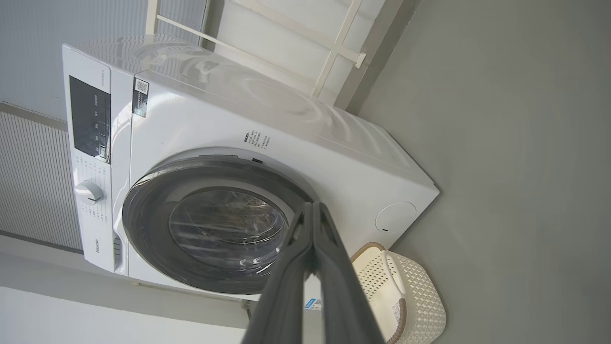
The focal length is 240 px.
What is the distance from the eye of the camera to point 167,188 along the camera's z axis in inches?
16.74

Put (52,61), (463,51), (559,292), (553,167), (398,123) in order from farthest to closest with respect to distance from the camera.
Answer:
(52,61) > (398,123) > (463,51) > (553,167) > (559,292)

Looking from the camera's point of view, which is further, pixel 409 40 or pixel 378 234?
pixel 409 40

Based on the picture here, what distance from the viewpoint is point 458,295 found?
443mm

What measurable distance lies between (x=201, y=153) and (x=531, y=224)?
1.832 ft

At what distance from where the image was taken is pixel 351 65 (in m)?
1.176

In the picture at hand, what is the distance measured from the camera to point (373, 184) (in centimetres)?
51.1

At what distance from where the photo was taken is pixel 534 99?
16.39 inches

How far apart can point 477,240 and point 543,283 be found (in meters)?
0.124

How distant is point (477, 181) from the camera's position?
18.87 inches

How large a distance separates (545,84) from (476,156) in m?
0.171

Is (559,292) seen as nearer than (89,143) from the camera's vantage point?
Yes

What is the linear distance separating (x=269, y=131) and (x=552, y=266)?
1.592 ft

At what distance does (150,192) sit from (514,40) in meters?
0.807

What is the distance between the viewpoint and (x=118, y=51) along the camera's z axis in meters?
0.381

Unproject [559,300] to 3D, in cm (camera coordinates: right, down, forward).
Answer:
(35.4, 18.0, 30.1)

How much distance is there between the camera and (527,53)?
0.454 m

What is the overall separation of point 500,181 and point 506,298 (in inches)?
7.98

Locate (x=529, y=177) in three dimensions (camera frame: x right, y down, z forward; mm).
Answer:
(388, 12, 389)

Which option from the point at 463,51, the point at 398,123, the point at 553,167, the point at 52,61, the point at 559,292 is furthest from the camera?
the point at 52,61

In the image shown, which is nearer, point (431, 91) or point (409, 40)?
point (431, 91)

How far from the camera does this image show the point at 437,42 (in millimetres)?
747

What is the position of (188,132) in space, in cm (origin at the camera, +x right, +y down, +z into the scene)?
(-20.0, -6.5, 40.6)
